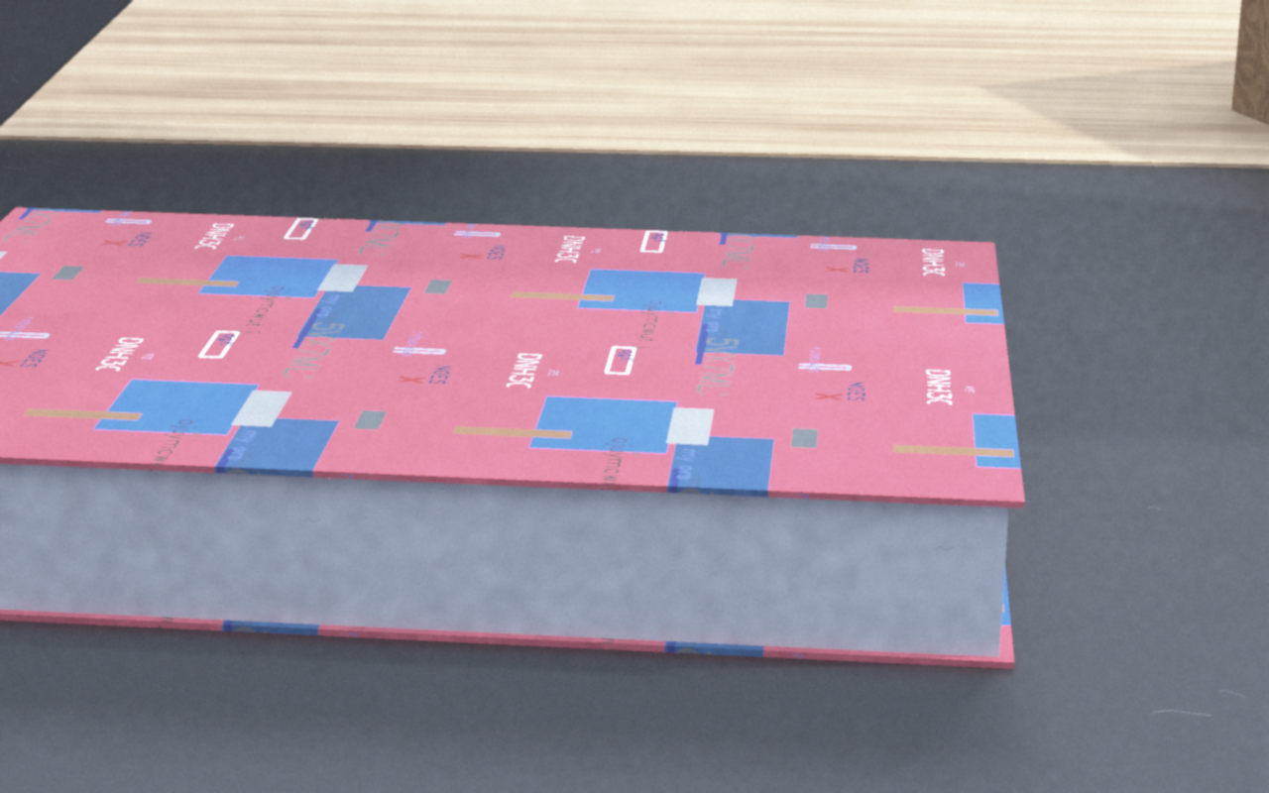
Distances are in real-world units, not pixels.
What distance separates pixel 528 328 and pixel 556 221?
0.483 feet

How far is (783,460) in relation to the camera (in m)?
0.386

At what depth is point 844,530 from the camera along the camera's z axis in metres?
0.378

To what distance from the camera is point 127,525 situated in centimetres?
38.8

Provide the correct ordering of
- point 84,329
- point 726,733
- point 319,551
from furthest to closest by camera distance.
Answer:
point 84,329
point 319,551
point 726,733

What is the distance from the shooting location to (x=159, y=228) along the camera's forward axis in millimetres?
489

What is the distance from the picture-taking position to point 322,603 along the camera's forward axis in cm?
38.9

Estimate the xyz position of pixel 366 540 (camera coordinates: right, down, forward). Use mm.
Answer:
(-38, 20, 385)

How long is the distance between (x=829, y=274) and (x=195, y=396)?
0.117 metres

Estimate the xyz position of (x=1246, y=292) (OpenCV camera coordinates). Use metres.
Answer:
(0.122, -0.021, 0.542)

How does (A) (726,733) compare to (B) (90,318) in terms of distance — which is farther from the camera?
(B) (90,318)

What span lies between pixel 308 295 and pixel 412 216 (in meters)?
0.134

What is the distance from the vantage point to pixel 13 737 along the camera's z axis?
14.14 inches

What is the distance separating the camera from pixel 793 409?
0.405m

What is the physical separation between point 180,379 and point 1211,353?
7.85 inches

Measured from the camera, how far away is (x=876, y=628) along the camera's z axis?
0.383m

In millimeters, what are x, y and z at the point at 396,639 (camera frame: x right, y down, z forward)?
(-34, 35, 388)

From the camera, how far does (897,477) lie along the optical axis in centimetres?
38.1

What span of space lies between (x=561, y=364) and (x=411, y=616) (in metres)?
0.054

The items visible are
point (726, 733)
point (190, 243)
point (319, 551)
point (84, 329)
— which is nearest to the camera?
point (726, 733)

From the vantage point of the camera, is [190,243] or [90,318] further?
[190,243]

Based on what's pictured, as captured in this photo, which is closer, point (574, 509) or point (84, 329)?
point (574, 509)

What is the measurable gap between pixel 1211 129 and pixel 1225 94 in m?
0.036
